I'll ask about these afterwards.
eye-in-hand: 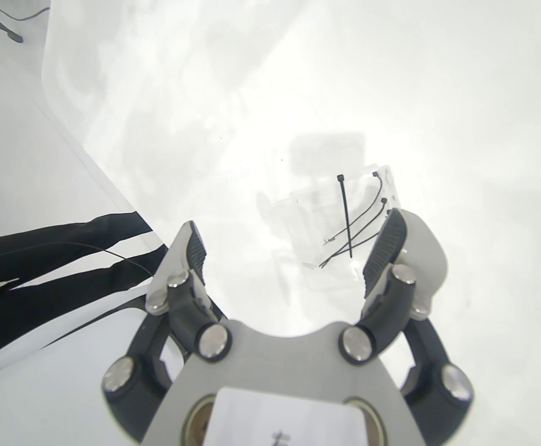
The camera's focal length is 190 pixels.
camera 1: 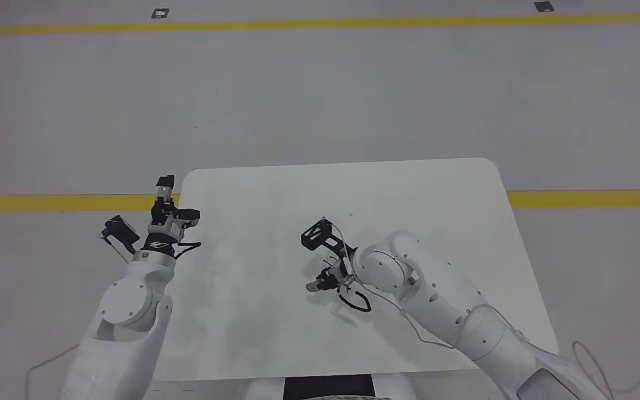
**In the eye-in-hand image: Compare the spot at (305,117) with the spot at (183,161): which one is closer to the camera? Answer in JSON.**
{"result": "spot at (305,117)"}

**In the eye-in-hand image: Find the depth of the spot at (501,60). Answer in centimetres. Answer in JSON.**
{"result_cm": 12.9}

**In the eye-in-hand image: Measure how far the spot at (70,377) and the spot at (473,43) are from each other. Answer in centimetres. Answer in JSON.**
{"result_cm": 52.0}

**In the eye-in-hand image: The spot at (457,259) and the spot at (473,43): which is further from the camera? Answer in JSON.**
{"result": "spot at (457,259)"}

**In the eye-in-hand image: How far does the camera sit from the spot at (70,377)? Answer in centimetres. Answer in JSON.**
{"result_cm": 22.6}

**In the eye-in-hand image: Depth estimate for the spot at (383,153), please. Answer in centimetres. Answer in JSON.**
{"result_cm": 16.6}

